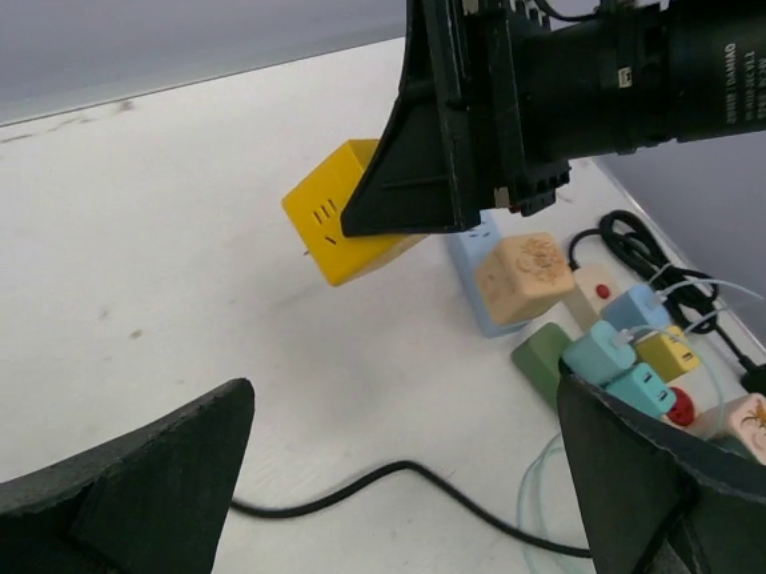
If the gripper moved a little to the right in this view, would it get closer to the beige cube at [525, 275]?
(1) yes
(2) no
(1) yes
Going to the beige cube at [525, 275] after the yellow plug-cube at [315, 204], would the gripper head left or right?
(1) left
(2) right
(2) right
